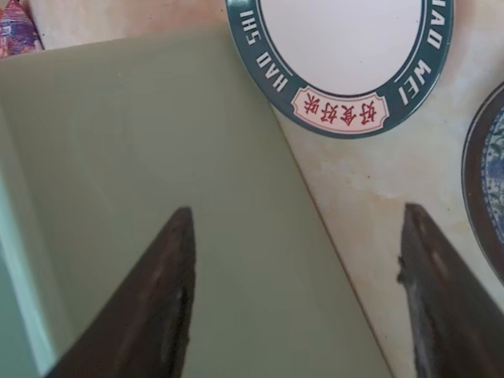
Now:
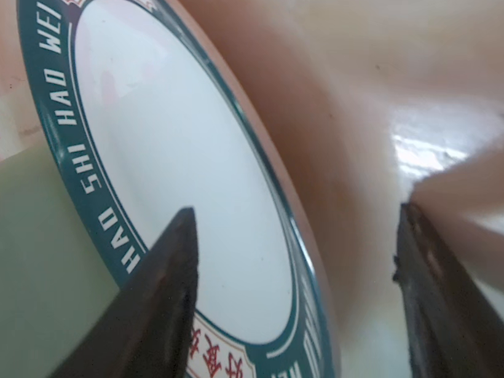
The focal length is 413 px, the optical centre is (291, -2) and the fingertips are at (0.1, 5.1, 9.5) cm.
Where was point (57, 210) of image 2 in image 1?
[214, 60]
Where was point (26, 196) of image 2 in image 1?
[177, 54]
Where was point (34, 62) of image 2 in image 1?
out of view
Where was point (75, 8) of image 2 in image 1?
out of view
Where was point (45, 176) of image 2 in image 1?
[210, 38]
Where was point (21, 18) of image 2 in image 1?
out of view
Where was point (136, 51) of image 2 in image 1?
out of view
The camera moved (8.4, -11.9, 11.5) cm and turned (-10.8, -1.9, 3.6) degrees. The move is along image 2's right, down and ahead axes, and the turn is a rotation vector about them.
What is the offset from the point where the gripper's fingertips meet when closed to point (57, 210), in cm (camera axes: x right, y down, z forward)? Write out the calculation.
In image 1: (214, 60)
Lens distortion: small
Corrected for the turn = (214, 60) rotated by (10.8, 1.9, -3.6) degrees = (230, -14)
Disparity in y = -14 − 210 = -224 px
Pixels from centre = -14 − (-2) = -12 px
Depth = (focal length × move down − pixels from centre × move ahead) / disparity = (413 × (-11.9) − (-12) × 11.5) / (-224) = (-4914.7 − (-138)) / (-224) = -4776.7 / (-224) = 21.3 cm
Right of the camera ≈ -12.1 cm
Down from the camera ≈ 10.2 cm
From the fingertips = (right, down, depth) − fingertips = (-12.1, 10.2, 21.3) − (0.1, 5.1, 9.5) = (-12.2, 5.1, 11.8) cm
Is that point where the fingertips would close? no
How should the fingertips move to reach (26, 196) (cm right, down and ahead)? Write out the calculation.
In image 1: (177, 54)
Lens distortion: small
Corrected for the turn = (177, 54) rotated by (10.8, 1.9, -3.6) degrees = (194, -18)
Disparity in y = -18 − 196 = -214 px
Pixels from centre = -18 − (-2) = -16 px
Depth = (focal length × move down − pixels from centre × move ahead) / disparity = (413 × (-11.9) − (-16) × 11.5) / (-214) = (-4914.7 − (-184)) / (-214) = -4730.7 / (-214) = 22.1 cm
Right of the camera ≈ -14.3 cm
Down from the camera ≈ 9.9 cm
From the fingertips = (right, down, depth) − fingertips = (-14.3, 9.9, 22.1) − (0.1, 5.1, 9.5) = (-14.4, 4.8, 12.6) cm
Is that point where the fingertips would close? no
